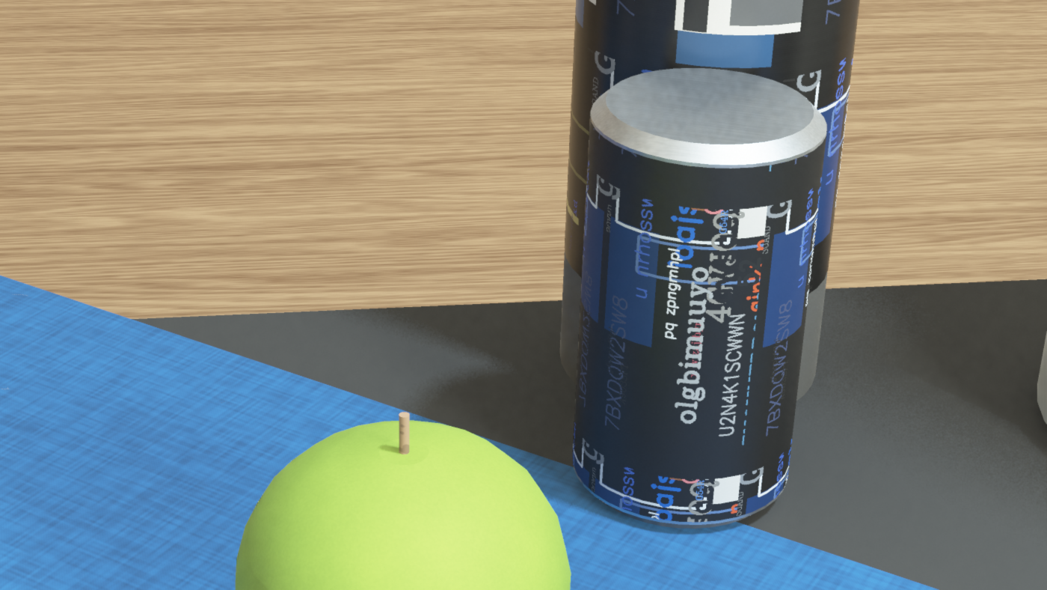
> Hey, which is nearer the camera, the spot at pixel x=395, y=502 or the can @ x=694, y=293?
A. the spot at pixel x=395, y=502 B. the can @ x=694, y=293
A.
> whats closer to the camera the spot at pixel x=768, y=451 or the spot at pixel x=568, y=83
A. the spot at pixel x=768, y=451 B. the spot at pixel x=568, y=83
A.
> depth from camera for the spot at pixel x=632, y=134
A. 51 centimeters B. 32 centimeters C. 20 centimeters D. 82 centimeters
A.
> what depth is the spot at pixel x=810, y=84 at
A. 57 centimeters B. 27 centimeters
A.
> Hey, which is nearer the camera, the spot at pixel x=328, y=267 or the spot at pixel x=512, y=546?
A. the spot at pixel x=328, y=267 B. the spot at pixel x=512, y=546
B.
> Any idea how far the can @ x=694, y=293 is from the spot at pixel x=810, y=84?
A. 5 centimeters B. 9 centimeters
B.
